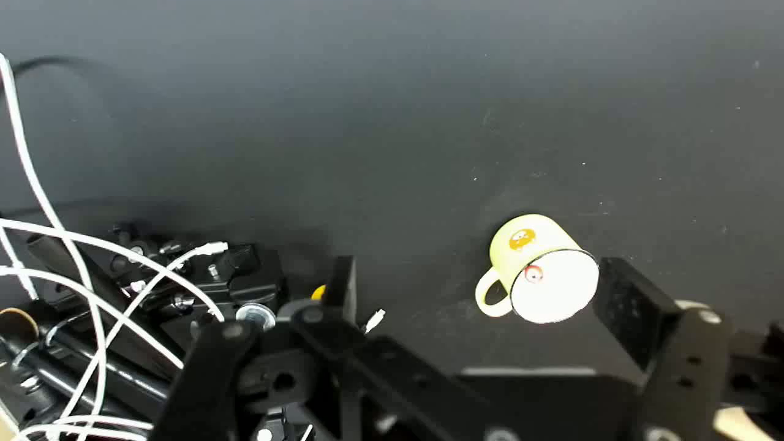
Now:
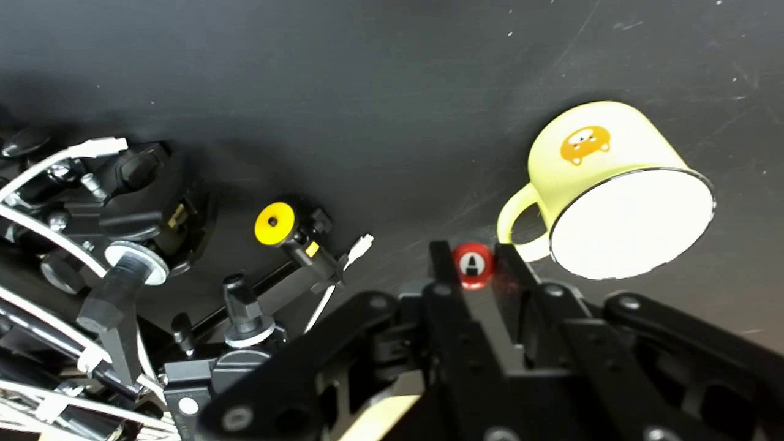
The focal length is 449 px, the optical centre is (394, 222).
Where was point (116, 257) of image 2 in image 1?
[244, 313]
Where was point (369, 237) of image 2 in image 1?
[381, 312]
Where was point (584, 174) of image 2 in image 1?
[524, 256]
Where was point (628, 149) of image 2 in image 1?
[546, 241]
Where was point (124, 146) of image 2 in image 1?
[226, 247]
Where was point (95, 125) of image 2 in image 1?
[212, 233]
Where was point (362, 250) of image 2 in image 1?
[376, 322]
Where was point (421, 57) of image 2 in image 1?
[424, 191]
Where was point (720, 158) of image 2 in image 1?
[603, 249]
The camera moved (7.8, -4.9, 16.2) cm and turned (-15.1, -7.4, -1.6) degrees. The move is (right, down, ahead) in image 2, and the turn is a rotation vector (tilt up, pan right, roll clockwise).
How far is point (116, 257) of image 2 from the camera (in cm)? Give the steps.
Match in image 1: (244, 313)
Lens distortion: small
Corrected for the turn = (244, 313) rotated by (15.1, 7.4, 1.6) degrees = (308, 189)
Parallax in x = 308 - 116 = 192 px
Pixels from centre = 308 - 394 = -86 px
Depth = (focal length * move right - pixels from centre * move ahead) / parallax = (449 * 7.8 - (-86) * 16.2) / 192 = (3502.2 - (-1393.2)) / 192 = 4895.4 / 192 = 25.5 cm
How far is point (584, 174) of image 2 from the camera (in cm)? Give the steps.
Match in image 1: (524, 256)
Lens distortion: small
Corrected for the turn = (524, 256) rotated by (15.1, 7.4, 1.6) degrees = (593, 140)
Parallax in y = 140 - 174 = -34 px
Pixels from centre = 140 - 222 = -82 px
Depth = (focal length * move down - pixels from centre * move ahead) / parallax = (449 * (-4.9) - (-82) * 16.2) / (-34) = (-2200.1 - (-1328.4)) / (-34) = -871.7 / (-34) = 25.6 cm
